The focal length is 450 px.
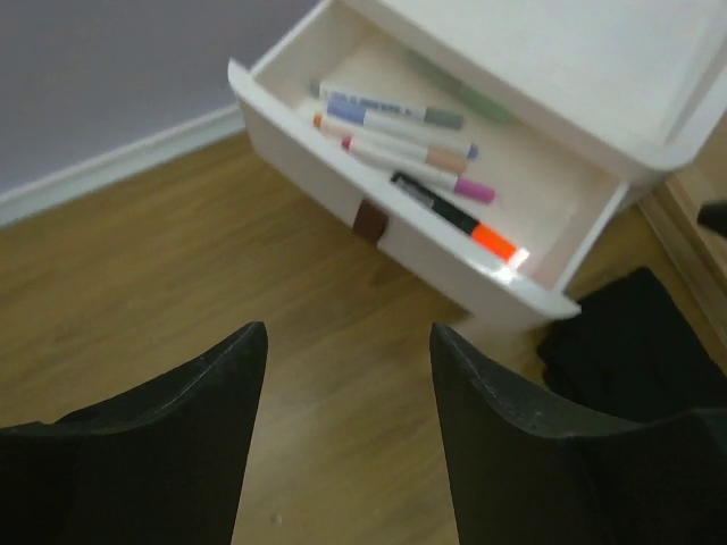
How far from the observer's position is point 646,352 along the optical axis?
435mm

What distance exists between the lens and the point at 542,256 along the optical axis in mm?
333

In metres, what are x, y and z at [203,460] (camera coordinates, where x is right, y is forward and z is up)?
(-0.033, 0.091, -0.037)

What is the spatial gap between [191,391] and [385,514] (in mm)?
395

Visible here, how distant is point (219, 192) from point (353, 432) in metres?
0.30

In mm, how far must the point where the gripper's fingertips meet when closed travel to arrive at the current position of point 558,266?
188

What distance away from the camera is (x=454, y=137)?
354 mm

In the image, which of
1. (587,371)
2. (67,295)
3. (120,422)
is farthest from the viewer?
(67,295)

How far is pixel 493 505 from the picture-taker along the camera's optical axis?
0.08 meters

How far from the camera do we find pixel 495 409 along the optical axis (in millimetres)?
78

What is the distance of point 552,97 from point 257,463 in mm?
396

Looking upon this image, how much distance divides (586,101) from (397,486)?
1.201ft

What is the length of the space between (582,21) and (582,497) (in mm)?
340

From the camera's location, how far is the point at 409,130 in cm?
34.3

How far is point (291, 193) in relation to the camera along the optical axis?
0.51 meters

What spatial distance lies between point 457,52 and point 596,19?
108mm

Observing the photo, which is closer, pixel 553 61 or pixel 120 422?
pixel 120 422

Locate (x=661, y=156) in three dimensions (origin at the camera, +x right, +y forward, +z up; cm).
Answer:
(17.5, 26.0, 7.2)

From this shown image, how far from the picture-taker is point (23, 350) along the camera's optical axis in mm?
442

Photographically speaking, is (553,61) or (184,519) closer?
(184,519)

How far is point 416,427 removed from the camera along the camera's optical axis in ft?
1.47

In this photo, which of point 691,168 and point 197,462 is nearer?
point 197,462

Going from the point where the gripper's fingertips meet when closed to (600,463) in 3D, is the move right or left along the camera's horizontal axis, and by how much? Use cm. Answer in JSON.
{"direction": "right", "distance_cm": 3.1}

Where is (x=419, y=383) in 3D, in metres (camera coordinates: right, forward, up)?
(0.055, 0.460, -0.109)

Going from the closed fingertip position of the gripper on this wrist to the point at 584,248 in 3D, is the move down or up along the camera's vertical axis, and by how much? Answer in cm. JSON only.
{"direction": "up", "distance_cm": 3.7}

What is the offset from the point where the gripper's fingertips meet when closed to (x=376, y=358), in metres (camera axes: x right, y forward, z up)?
(0.017, 0.315, -0.065)

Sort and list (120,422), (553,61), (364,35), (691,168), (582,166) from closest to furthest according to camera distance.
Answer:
(120,422), (553,61), (582,166), (364,35), (691,168)
